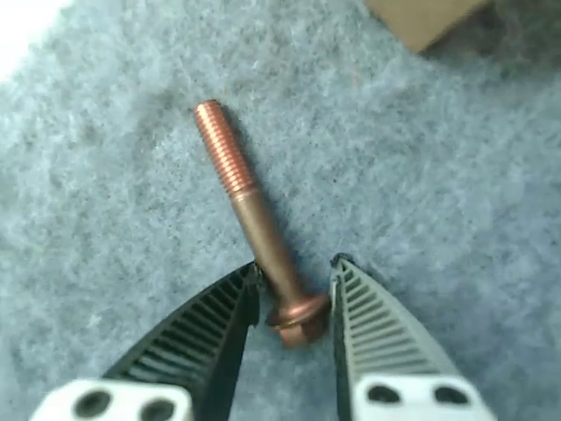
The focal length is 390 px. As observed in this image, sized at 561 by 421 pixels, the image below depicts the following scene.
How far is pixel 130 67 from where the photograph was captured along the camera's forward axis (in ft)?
0.407

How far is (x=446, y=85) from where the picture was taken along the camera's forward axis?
116mm

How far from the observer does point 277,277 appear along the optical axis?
0.408 ft

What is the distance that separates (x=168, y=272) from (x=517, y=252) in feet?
0.366

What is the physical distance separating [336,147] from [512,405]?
0.336 ft

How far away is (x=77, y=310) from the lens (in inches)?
5.47

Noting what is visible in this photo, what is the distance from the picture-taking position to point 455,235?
123 mm

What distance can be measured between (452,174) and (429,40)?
0.129 ft

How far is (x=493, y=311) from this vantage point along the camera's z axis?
126 millimetres

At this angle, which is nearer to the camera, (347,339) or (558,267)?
(347,339)

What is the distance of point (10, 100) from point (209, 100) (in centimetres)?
6.7

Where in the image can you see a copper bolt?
[255,211]

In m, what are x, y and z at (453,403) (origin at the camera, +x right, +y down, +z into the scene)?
(0.031, 0.035, 0.072)

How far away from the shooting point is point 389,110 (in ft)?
0.391

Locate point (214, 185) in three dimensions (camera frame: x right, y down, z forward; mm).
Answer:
(-21, -8, 128)

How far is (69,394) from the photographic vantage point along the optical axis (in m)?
0.074
